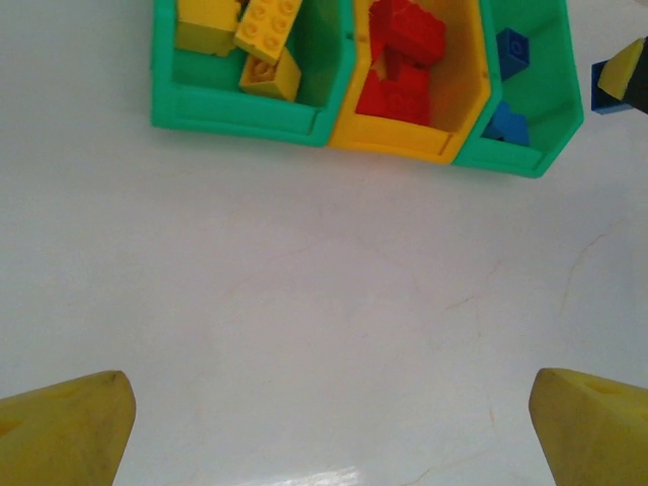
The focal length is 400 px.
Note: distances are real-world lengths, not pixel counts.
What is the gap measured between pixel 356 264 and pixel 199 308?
127 mm

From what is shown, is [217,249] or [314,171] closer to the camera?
[217,249]

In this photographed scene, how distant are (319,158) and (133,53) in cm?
15.2

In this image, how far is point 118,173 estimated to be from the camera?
0.257 meters

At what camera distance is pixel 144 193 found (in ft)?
0.858

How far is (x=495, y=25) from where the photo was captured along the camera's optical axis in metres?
0.410

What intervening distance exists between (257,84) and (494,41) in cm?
19.6

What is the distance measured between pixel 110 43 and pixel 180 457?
27.5cm

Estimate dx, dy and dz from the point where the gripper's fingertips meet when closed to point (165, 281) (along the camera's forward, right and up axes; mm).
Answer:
(165, -105, 9)

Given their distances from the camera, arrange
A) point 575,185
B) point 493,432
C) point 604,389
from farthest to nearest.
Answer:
1. point 575,185
2. point 493,432
3. point 604,389

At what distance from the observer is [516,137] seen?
1.263 feet

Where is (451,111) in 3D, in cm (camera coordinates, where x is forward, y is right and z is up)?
(33.4, 10.6, 11.0)

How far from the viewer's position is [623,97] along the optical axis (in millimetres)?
234

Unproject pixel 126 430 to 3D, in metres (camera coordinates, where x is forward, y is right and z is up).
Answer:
(0.092, -0.046, -0.044)

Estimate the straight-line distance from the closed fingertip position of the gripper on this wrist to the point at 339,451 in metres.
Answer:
0.231

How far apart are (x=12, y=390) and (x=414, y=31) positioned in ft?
1.198

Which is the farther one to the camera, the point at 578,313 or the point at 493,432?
the point at 578,313

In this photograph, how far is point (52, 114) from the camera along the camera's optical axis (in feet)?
0.804

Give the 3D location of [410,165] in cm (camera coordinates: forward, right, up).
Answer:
(36.6, 7.9, 7.1)

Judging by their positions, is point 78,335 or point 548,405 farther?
point 78,335

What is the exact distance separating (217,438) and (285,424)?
47 mm

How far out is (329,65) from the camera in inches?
10.58

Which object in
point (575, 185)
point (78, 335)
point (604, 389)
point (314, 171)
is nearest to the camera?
point (604, 389)

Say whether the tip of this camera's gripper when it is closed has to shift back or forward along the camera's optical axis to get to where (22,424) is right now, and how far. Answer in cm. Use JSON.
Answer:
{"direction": "back", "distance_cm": 2.5}

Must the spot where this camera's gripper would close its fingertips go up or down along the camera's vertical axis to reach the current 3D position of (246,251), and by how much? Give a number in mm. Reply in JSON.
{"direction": "up", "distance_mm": 28}

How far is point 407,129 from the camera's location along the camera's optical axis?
30.9 cm

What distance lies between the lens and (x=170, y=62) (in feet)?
0.732
